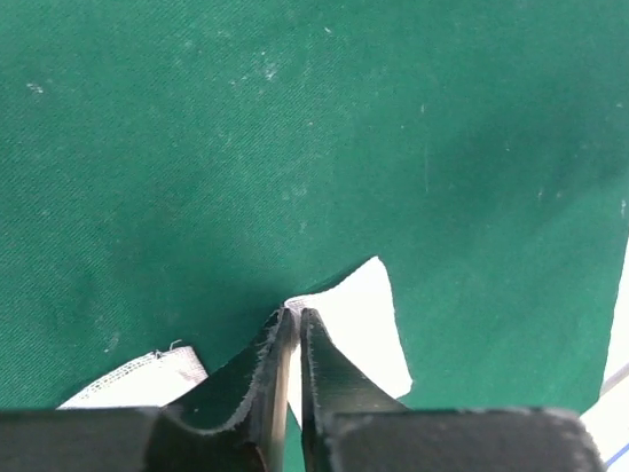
Please report the distance between the lens and the white gauze square near (367, 323). 16.5 cm.
Please report the distance between the lens and the spot at pixel (6, 155). 10.0 cm.
Please report the distance between the lens and the spot at pixel (536, 26). 14.7 cm.
Please report the distance between the lens and the spot at pixel (371, 345). 17.0 cm.
Please report the distance between the lens and the spot at pixel (360, 111). 13.2 cm.
Please report the distance between the lens and the spot at pixel (222, 45). 11.0 cm.
